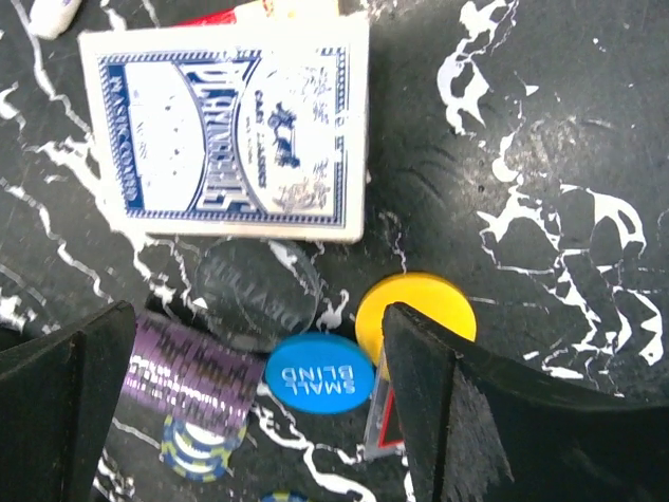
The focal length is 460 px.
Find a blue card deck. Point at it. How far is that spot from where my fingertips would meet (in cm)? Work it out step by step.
Where the fingertips would meet: pixel (255, 312), depth ≈ 14.9 cm
Blue card deck: pixel (233, 127), depth ≈ 14.2 cm
Forward = object depth - fingertip depth = 14.2 - 14.9 = -0.7 cm
Right of the fingertips ≈ -0.7 cm
Down from the fingertips ≈ -5.8 cm
Distance = sqrt(forward^2 + right^2 + down^2) = sqrt((-0.7)^2 + (-0.7)^2 + (-5.8)^2) = 5.9 cm
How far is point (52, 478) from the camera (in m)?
0.10
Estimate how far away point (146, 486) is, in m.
0.28
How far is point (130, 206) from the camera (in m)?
0.16
